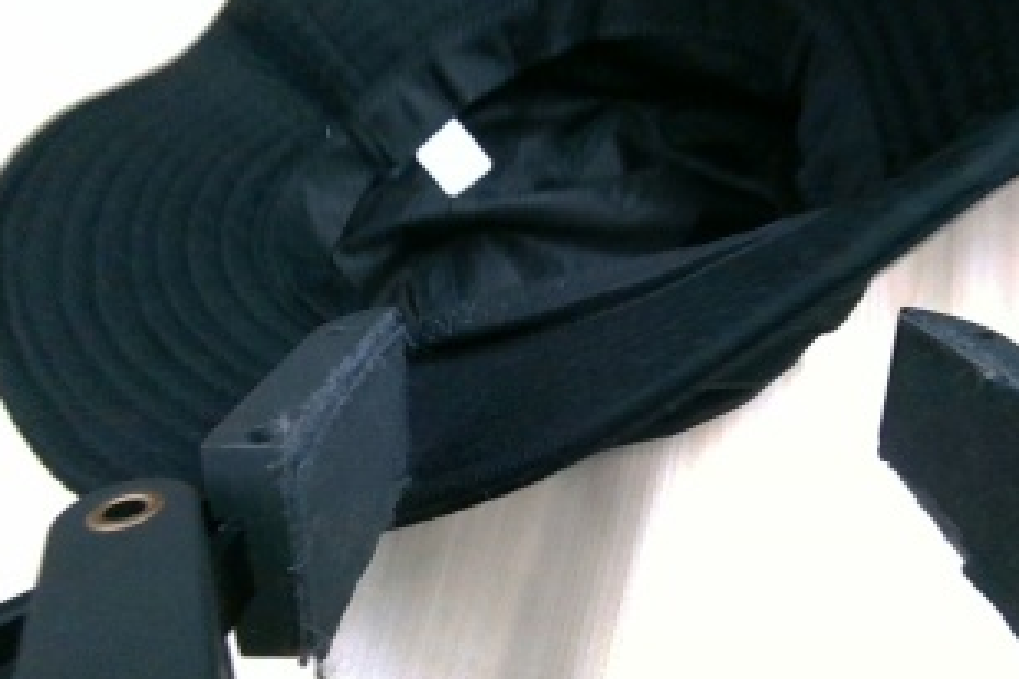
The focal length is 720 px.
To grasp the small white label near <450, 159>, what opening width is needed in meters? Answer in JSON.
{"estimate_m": 0.023}

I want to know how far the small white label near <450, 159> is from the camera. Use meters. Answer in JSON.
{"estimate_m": 0.281}

